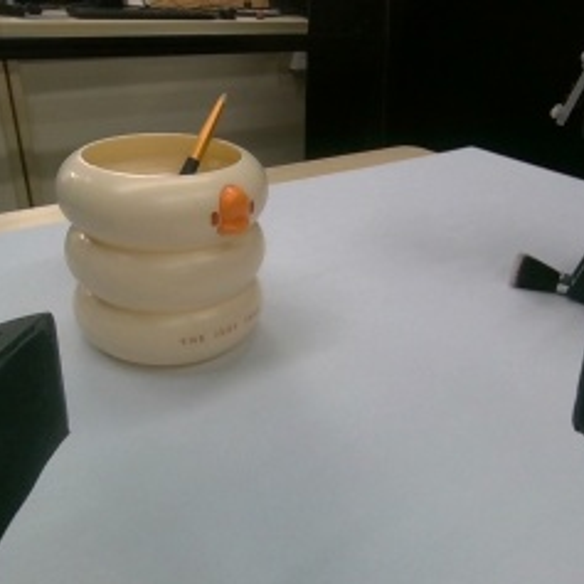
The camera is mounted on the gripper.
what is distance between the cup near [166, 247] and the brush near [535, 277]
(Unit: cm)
Just about 25.8 cm.
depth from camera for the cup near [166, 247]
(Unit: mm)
Estimated at 237 mm.
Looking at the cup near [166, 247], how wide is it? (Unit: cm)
Close to 9.6 cm.
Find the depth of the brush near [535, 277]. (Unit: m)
About 0.361 m from the camera.
